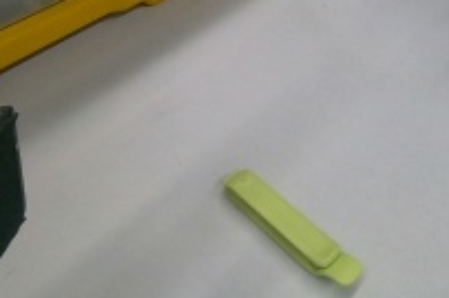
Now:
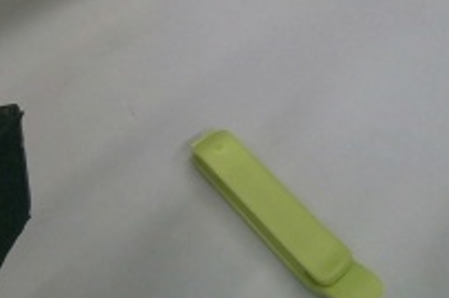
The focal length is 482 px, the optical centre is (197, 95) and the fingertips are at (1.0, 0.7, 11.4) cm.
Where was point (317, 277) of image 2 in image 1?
[316, 262]
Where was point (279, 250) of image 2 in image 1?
[288, 247]
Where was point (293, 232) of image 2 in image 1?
[298, 234]
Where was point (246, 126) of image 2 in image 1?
[263, 166]
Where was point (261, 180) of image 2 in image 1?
[275, 201]
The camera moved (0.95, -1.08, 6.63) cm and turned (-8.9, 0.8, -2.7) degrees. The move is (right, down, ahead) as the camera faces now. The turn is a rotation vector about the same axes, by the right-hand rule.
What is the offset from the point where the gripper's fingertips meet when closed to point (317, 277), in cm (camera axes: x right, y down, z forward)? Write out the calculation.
In image 1: (316, 262)
Lens distortion: small
With the camera's turn undone = (316, 262) rotated by (8.9, -0.8, 2.7) degrees = (298, 186)
Disparity in y = 186 - 277 = -91 px
Pixels from centre = 186 - 95 = 91 px
Depth = (focal length * move down - pixels from centre * move ahead) / disparity = (482 * (-1.08) - 91 * 6.63) / (-91) = (-520.56 - 603.33) / (-91) = -1123.89 / (-91) = 12.4 cm
Right of the camera = (x - centre x) * depth / focal length = (317 - 197) * 12.4 / 482 = 3.1 cm
Down from the camera = (y - centre y) * depth / focal length = (277 - 95) * 12.4 / 482 = 4.7 cm
Offset = (right, down, depth) - fingertips = (3.1, 4.7, 12.4) - (1.0, 0.7, 11.4) = (2.1, 4.0, 1.0) cm
Between the fingers? no
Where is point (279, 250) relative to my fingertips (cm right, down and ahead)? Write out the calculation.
In image 1: (288, 247)
Lens distortion: small
With the camera's turn undone = (288, 247) rotated by (8.9, -0.8, 2.7) degrees = (273, 171)
Disparity in y = 171 - 250 = -79 px
Pixels from centre = 171 - 95 = 76 px
Depth = (focal length * move down - pixels from centre * move ahead) / disparity = (482 * (-1.08) - 76 * 6.63) / (-79) = (-520.56 - 503.88) / (-79) = -1024.44 / (-79) = 13.0 cm
Right of the camera = (x - centre x) * depth / focal length = (279 - 197) * 13.0 / 482 = 2.2 cm
Down from the camera = (y - centre y) * depth / focal length = (250 - 95) * 13.0 / 482 = 4.2 cm
Offset = (right, down, depth) - fingertips = (2.2, 4.2, 13.0) - (1.0, 0.7, 11.4) = (1.2, 3.5, 1.6) cm
Between the fingers? no
